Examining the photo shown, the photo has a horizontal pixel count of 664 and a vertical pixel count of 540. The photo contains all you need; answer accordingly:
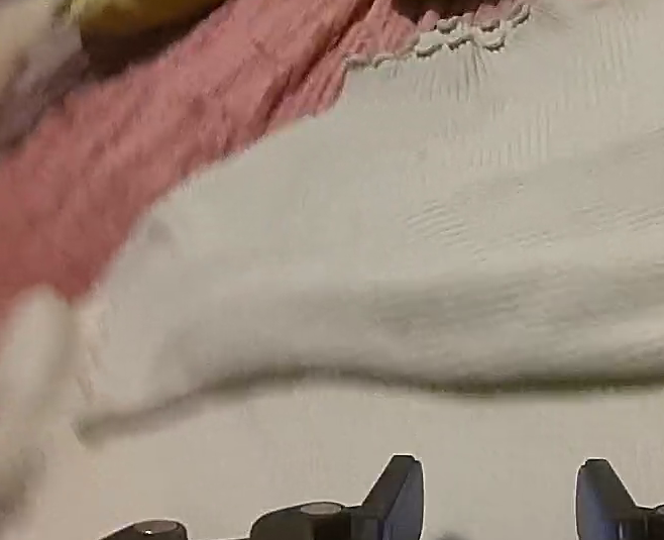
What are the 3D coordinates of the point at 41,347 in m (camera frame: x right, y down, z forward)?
(-0.150, 0.037, 0.365)

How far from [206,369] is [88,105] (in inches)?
24.00

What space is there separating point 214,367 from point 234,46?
1.342 ft

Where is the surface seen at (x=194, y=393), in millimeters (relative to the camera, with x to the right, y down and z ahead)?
(-52, 44, 272)

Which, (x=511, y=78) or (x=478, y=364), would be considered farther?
(x=511, y=78)

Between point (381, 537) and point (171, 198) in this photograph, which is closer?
point (381, 537)

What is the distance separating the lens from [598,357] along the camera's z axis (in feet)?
0.582

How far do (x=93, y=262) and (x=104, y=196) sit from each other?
0.080 m

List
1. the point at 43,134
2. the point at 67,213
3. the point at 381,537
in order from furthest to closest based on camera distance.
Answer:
the point at 43,134
the point at 67,213
the point at 381,537

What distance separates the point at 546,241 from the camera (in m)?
0.219

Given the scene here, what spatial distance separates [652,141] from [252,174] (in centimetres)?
21.0

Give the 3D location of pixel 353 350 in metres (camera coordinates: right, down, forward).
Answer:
(0.006, 0.025, 0.231)

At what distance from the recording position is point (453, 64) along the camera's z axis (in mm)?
331

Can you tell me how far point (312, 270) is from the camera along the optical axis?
0.260 metres

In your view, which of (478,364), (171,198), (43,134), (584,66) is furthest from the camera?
(43,134)

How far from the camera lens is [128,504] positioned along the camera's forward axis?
0.823ft

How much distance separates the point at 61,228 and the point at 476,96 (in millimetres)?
353

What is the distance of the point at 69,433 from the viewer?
311 millimetres

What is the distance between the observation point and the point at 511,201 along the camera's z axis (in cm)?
24.3

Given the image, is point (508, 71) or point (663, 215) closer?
point (663, 215)

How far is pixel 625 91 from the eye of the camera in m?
0.248

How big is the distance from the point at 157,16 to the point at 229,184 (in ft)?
1.532

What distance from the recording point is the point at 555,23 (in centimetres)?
31.3
